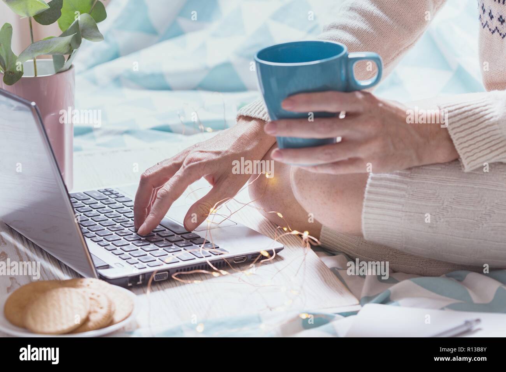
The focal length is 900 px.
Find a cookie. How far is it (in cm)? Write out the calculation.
Location: (57, 311)
Edge pixels: (24, 321), (89, 301)
Size in pixels = √((89 − 24)² + (321 − 301)²) = 68 px
Actual size ≈ 6.9 cm
Distance from the camera = focal length × actual size / size in pixels = 900 × 6.9 / 68 = 91.3 cm
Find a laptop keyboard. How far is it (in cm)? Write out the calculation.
Location: (125, 238)
Edge pixels: (70, 200), (224, 253)
Size in pixels = √((224 − 70)² + (253 − 200)²) = 163 px
Actual size ≈ 19.9 cm
Distance from the camera = focal length × actual size / size in pixels = 900 × 19.9 / 163 = 109.9 cm
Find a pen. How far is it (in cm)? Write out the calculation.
Location: (459, 328)
Edge pixels: (431, 336), (480, 321)
Size in pixels = √((480 − 431)² + (336 − 321)²) = 51 px
Actual size ≈ 5.3 cm
Distance from the camera = focal length × actual size / size in pixels = 900 × 5.3 / 51 = 93.5 cm
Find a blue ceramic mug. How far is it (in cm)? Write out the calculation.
Location: (308, 78)
Edge pixels: (262, 94), (376, 53)
Size in pixels = √((376 − 262)² + (94 − 53)²) = 121 px
Actual size ≈ 12.1 cm
Distance from the camera = focal length × actual size / size in pixels = 900 × 12.1 / 121 = 90.0 cm
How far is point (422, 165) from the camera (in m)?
1.017
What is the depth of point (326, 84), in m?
0.898
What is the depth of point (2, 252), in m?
1.107
